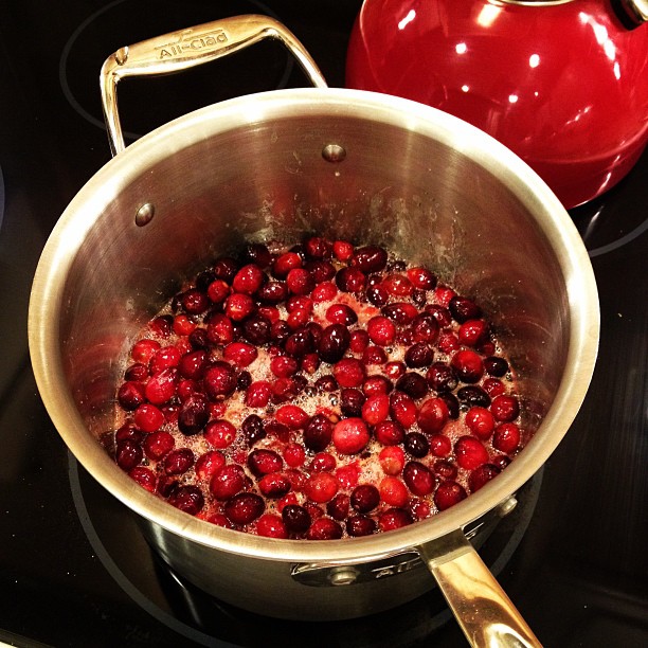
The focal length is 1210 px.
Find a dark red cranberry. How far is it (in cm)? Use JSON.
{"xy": [194, 414], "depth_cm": 55.1}
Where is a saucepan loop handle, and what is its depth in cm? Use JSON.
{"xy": [191, 56], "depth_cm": 53.1}
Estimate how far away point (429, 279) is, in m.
0.606
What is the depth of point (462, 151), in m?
0.521
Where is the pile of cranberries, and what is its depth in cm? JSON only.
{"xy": [315, 395], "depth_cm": 57.2}
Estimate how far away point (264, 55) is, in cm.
67.0
